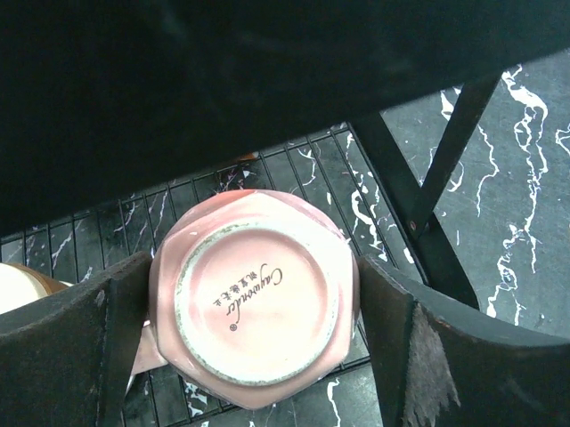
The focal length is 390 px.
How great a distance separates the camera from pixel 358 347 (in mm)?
238

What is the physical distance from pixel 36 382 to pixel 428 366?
0.264 feet

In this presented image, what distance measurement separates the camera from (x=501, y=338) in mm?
68

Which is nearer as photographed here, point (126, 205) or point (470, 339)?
point (470, 339)

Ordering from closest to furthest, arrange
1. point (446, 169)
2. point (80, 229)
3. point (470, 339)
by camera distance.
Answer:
point (470, 339) → point (446, 169) → point (80, 229)

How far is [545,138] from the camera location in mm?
292

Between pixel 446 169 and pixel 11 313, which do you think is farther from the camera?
pixel 446 169

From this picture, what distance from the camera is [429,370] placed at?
0.275 feet

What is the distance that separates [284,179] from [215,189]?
5.4cm

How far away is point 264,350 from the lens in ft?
0.359

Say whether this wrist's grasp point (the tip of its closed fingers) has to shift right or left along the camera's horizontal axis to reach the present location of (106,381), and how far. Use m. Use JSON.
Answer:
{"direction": "left", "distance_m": 0.038}

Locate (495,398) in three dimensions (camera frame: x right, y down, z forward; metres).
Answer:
(0.033, 0.029, 0.061)

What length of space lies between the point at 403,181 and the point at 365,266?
4.13 inches

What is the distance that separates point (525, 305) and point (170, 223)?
24.4cm

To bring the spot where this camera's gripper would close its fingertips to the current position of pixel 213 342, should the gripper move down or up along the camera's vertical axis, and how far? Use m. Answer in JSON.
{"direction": "down", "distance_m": 0.018}

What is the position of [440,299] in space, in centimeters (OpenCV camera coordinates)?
(3.9, 2.2, 9.9)

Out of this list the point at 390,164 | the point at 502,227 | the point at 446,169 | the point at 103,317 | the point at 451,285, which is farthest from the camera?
the point at 502,227

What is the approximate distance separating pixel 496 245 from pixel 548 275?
0.114 ft

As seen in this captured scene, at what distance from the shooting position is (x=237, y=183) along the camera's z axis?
0.970ft

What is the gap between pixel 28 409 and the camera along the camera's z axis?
7.0cm

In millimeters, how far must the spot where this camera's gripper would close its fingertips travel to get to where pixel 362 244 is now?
135

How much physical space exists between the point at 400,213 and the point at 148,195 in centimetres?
18.7

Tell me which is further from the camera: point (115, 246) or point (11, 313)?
point (115, 246)

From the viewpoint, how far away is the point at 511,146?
0.292 metres

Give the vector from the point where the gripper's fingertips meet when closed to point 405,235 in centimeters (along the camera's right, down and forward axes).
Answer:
(9.3, -0.4, 11.5)

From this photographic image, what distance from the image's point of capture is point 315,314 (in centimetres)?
11.2

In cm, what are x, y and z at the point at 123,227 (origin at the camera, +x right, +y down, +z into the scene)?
(-12.2, 1.0, 28.6)
